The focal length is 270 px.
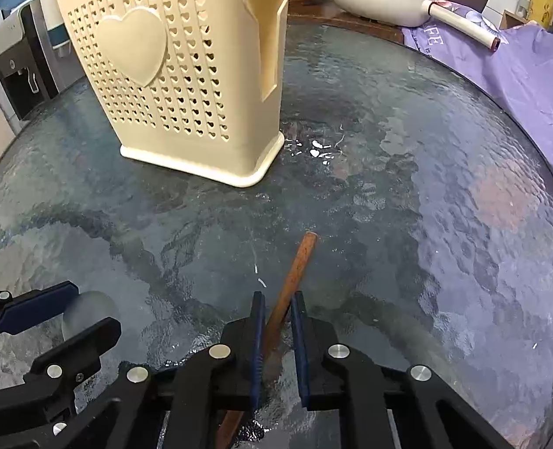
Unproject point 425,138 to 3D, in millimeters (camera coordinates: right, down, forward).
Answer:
(137, -80, 213)

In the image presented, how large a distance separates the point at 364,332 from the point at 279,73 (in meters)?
0.156

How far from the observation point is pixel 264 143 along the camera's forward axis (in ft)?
0.562

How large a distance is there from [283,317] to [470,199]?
17.0cm

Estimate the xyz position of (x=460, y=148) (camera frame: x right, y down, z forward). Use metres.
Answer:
(0.178, -0.075, 0.209)

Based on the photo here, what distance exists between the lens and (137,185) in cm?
18.0

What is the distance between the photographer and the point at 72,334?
0.114 meters

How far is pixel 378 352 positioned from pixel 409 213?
0.306 feet

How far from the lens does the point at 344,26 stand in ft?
1.584

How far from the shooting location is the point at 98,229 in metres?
0.159

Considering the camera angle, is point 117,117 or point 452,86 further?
point 452,86

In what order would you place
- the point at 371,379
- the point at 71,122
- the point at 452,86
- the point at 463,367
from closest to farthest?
the point at 371,379, the point at 463,367, the point at 71,122, the point at 452,86

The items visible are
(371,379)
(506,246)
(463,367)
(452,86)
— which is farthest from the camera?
(452,86)

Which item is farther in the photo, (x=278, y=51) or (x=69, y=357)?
(x=278, y=51)

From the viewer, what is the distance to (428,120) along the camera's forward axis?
0.234m

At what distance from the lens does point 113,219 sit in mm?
164

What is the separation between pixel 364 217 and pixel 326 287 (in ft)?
0.174

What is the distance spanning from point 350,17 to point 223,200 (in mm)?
642

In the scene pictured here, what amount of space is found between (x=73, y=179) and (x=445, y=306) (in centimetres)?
30.0

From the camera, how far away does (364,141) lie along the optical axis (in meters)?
0.206

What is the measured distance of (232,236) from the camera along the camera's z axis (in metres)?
0.155

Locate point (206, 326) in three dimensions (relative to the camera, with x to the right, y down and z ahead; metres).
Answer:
(-0.036, 0.051, 0.126)
